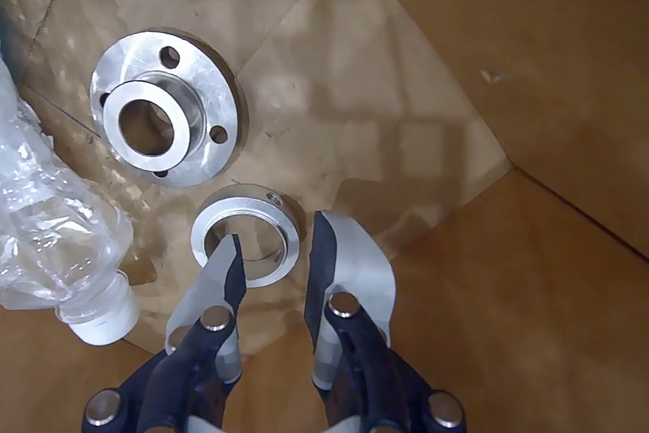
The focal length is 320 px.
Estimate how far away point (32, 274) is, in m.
0.112
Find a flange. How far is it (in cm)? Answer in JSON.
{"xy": [163, 106], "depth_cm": 11.0}
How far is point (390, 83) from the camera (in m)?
0.124
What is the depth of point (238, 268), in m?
0.110
